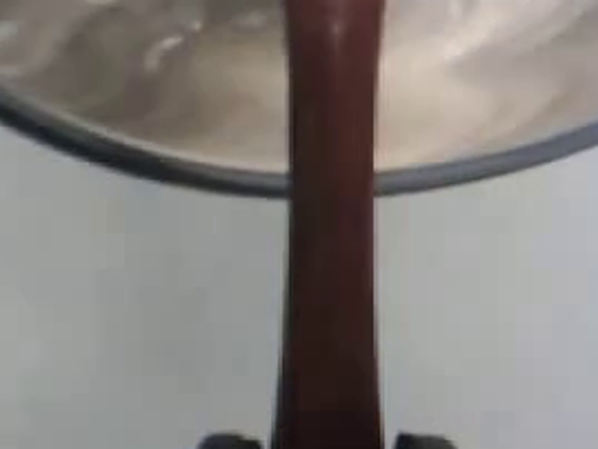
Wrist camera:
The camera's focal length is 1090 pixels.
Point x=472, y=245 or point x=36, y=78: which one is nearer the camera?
point x=36, y=78
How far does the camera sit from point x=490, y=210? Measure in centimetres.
about 26.2 cm
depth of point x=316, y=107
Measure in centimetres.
about 9.8 cm
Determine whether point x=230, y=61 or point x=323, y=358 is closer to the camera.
point x=323, y=358
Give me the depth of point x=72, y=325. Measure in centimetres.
about 24.2 cm
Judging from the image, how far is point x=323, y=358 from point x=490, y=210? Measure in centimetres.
about 16.8 cm
